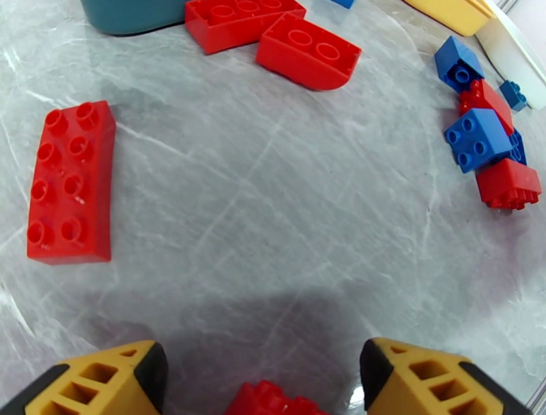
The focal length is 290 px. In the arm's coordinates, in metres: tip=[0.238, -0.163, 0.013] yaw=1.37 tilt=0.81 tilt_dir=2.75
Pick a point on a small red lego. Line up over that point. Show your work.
Small red lego: pixel (273, 403)
Going straight down, the gripper lands at: (265, 349)
Offset right in the picture ≈ -0.003 m
Offset up in the picture ≈ -0.014 m
Picture right, in the arm's axes = (cos(yaw), sin(yaw)) = (cos(1.37), sin(1.37)) = (0.199, 0.980)
Picture up, in the arm's axes = (-sin(yaw), cos(yaw)) = (-0.980, 0.199)
Move = offset right × picture right + offset up × picture up = -0.003 × (0.199, 0.980) + (-0.014) × (-0.980, 0.199) = (0.013, -0.006) m
Target = tip + move = (0.238, -0.163) + (0.013, -0.006) = (0.251, -0.169) m
Length of the move = √(0.013² + (-0.006)²) = 0.014 m
Lined up to begin with (within 0.02 m)? 0.014 < 0.02, so yes
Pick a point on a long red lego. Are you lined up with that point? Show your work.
Long red lego: pixel (71, 183)
Going straight down, the gripper lands at: (265, 349)
Offset right in the picture ≈ -0.075 m
Offset up in the picture ≈ 0.055 m
Picture right, in the arm's axes = (cos(yaw), sin(yaw)) = (cos(1.37), sin(1.37)) = (0.199, 0.980)
Picture up, in the arm's axes = (-sin(yaw), cos(yaw)) = (-0.980, 0.199)
Move = offset right × picture right + offset up × picture up = -0.075 × (0.199, 0.980) + 0.055 × (-0.980, 0.199) = (-0.069, -0.063) m
Target = tip + move = (0.238, -0.163) + (-0.069, -0.063) = (0.169, -0.226) m
Length of the move = √((-0.069)² + (-0.063)²) = 0.093 m
Lined up (within 0.02 m)? 0.093 ≥ 0.02, so no
